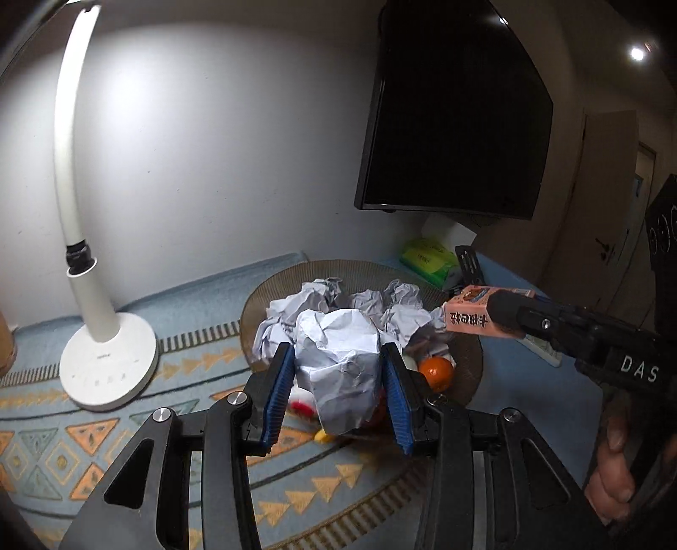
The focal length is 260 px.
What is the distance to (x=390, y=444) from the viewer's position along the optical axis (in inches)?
8.83

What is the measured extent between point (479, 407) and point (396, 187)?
32.2 cm

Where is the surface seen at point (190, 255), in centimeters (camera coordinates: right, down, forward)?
(-21.4, -3.9, 33.9)

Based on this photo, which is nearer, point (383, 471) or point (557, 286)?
point (383, 471)

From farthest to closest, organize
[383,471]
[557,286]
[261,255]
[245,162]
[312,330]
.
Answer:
1. [557,286]
2. [261,255]
3. [245,162]
4. [383,471]
5. [312,330]

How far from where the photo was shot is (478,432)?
2.51 inches

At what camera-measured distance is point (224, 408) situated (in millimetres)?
71

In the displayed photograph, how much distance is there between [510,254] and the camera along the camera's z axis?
1055 mm

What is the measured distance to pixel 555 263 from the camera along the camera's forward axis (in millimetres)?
1681

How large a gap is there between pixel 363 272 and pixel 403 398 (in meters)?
0.310

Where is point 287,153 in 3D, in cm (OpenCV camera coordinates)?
(-7.2, -19.1, 34.9)

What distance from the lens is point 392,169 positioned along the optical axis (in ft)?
1.076

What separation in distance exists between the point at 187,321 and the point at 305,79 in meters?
0.392

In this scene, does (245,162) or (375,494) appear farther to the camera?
(245,162)

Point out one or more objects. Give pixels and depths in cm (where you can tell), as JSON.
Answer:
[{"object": "dark monitor", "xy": [452, 114], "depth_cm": 33.0}, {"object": "crumpled white paper ball", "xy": [339, 368], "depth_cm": 9.3}, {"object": "white desk lamp", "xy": [108, 364]}, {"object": "carton", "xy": [474, 318], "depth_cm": 14.3}, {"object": "woven basket", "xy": [270, 291], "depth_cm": 30.9}]

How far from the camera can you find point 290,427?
0.229m

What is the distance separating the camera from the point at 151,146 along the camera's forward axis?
0.232m

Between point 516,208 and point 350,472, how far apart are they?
0.839m
